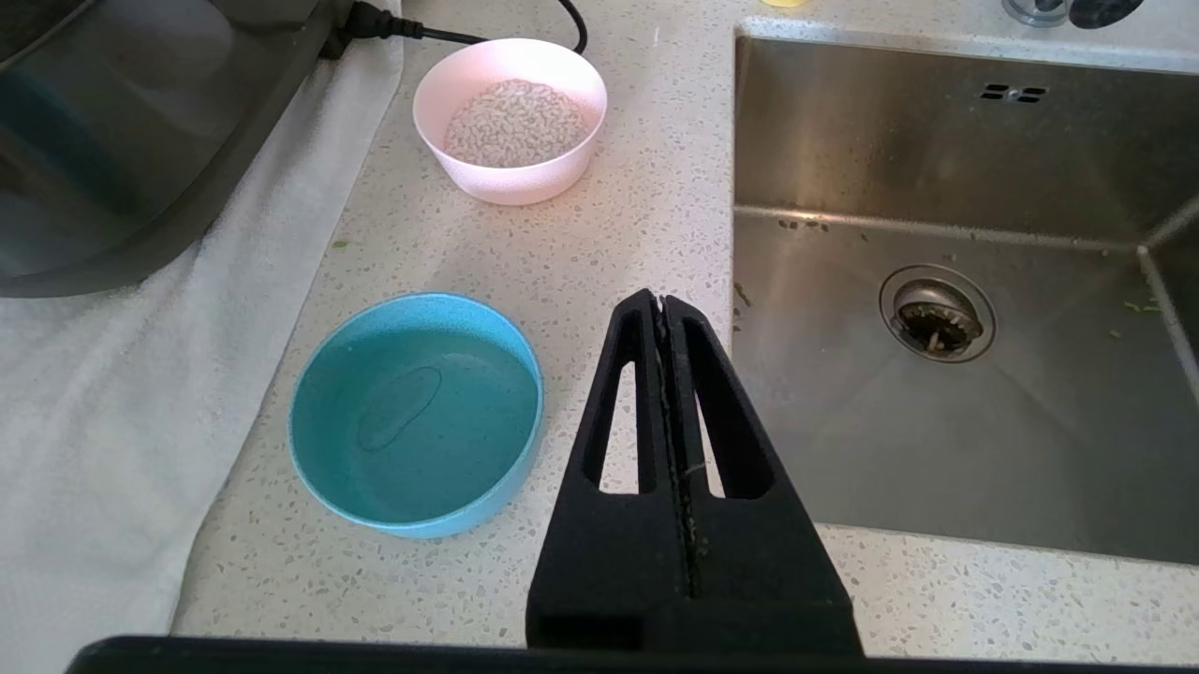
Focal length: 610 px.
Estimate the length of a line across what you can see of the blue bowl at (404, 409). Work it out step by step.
Real span: about 11.7 cm
Edge pixels: (296, 388), (536, 436)
Span in pixels = sqrt((536 - 296)^2 + (436 - 388)^2) = 245 px
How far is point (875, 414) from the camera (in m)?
0.446
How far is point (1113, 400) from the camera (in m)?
0.449
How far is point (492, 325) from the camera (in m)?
0.319
